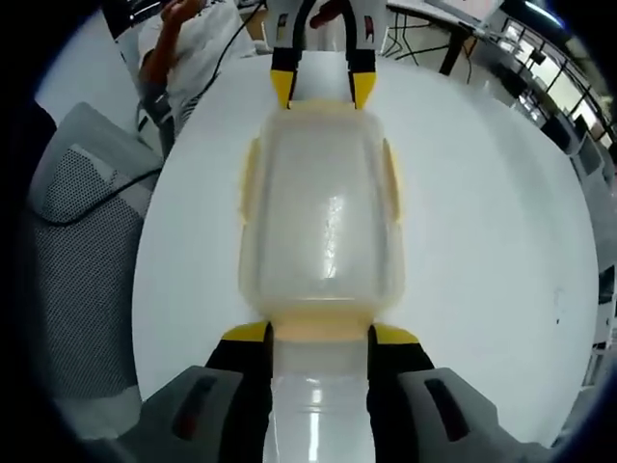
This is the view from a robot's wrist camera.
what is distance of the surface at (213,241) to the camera 6 inches
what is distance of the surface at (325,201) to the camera 6 inches
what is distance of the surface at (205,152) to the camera 8 inches
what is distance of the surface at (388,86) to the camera 9 inches
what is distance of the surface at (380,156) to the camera 7 inches
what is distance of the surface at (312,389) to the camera 5 inches
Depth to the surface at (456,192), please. 7 inches
